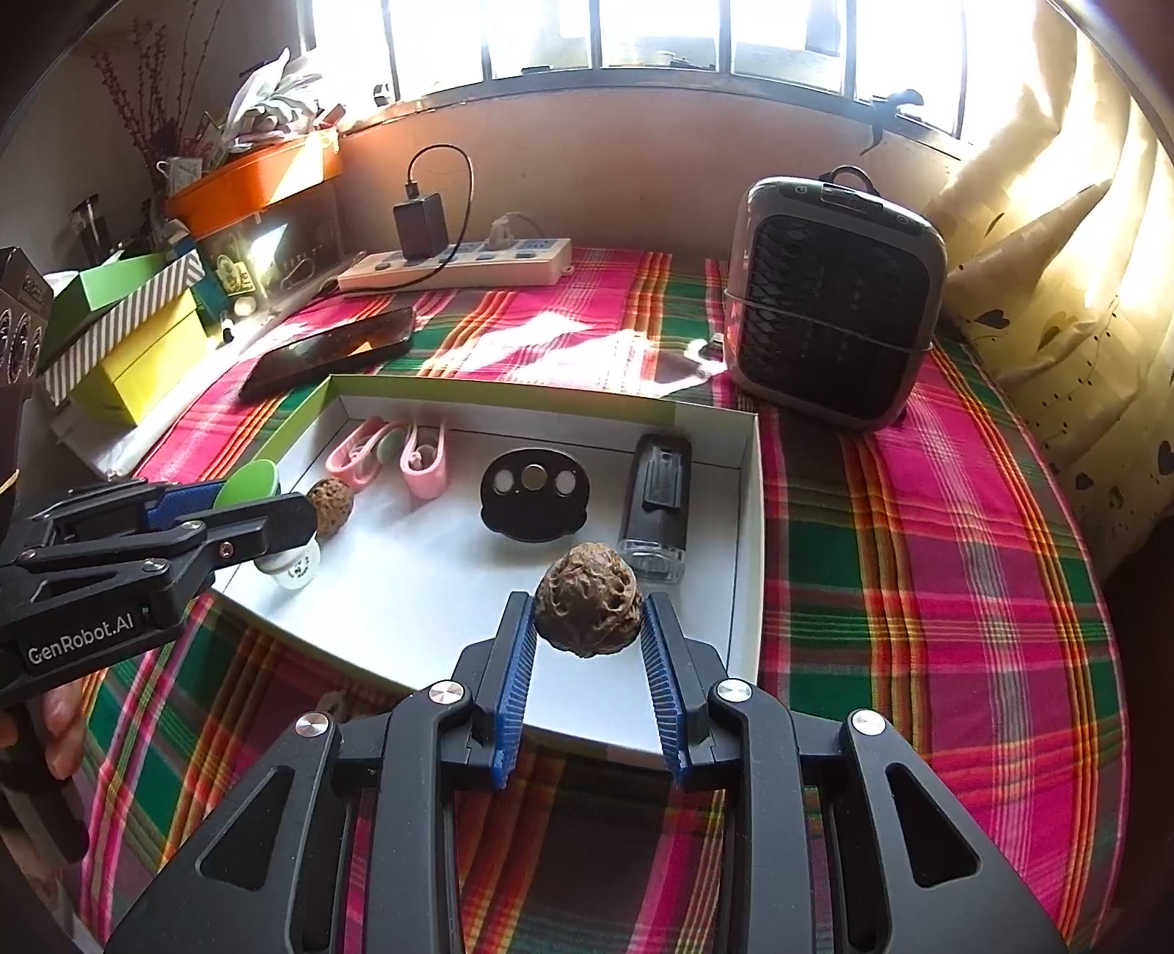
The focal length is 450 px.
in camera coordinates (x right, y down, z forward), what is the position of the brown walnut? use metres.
0.001, 0.025, 0.104

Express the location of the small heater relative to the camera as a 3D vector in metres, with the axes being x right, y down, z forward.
0.123, -0.098, 0.183

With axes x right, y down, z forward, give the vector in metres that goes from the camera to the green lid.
-0.120, -0.004, 0.130

